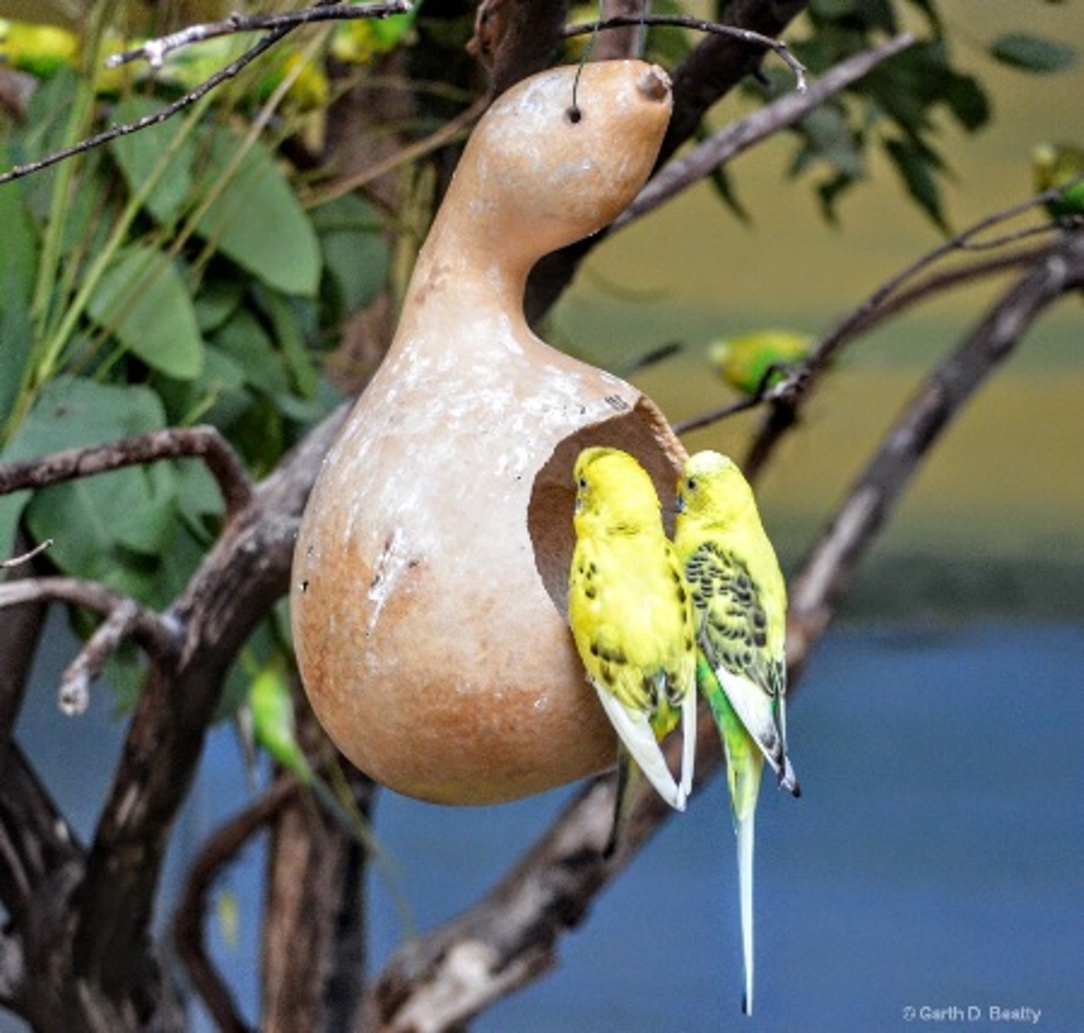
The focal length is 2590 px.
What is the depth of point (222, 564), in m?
1.717
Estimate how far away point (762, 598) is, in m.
1.201
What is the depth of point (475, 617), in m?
1.217
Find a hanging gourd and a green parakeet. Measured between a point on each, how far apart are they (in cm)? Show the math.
Hanging gourd: pixel (480, 473), depth: about 123.4 cm
Green parakeet: pixel (738, 646), depth: about 118.4 cm
Offset across the image: about 14.3 cm
Depth offset = 123.4 - 118.4 = 5.0 cm
Distance = sqrt(offset across the image^2 + depth offset^2) = sqrt(14.3^2 + 5.0^2) = 15.1 cm
